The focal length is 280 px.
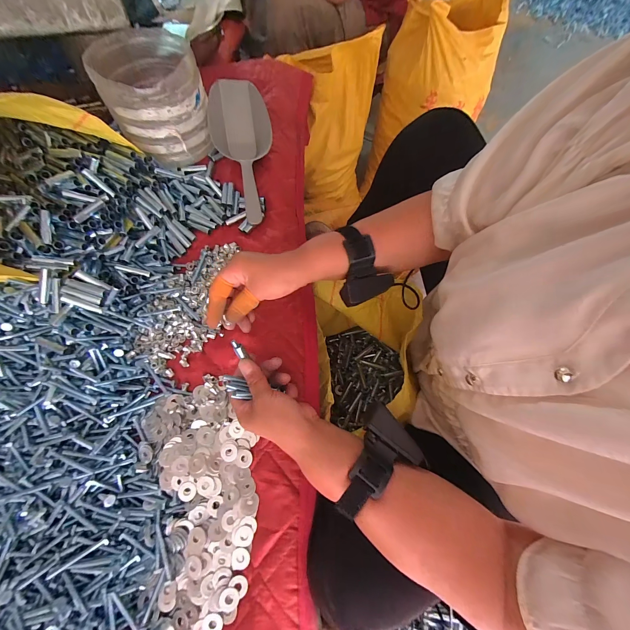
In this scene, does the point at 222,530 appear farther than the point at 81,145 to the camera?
No

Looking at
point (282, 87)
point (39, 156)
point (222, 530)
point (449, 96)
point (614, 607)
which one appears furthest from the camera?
point (449, 96)

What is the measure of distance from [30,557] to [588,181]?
640 mm

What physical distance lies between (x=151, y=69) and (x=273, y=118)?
216 mm

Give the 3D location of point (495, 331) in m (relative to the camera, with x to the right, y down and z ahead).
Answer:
(0.148, 0.013, 0.230)

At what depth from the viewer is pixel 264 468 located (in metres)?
0.354

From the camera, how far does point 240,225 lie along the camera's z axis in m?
0.482

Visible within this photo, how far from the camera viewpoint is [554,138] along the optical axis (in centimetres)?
20.0

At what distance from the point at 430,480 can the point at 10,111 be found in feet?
2.352

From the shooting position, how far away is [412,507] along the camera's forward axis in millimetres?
260

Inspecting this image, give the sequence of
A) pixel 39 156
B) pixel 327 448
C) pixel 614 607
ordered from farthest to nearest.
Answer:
pixel 39 156
pixel 327 448
pixel 614 607

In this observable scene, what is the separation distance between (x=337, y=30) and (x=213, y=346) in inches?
38.84

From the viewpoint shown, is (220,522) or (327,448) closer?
(327,448)

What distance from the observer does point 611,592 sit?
0.574 ft

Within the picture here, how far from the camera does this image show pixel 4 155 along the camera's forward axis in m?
0.449

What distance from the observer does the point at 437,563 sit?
9.59 inches

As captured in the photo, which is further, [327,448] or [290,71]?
[290,71]

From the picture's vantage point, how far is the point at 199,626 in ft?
1.004

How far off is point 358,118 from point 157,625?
106.8 centimetres

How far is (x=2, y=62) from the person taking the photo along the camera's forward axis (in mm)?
538

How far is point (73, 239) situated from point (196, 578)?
1.516 feet

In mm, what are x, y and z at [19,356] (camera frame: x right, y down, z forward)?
(-402, 57, 382)

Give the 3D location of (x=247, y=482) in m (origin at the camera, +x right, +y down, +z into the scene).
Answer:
(-0.086, 0.213, 0.355)
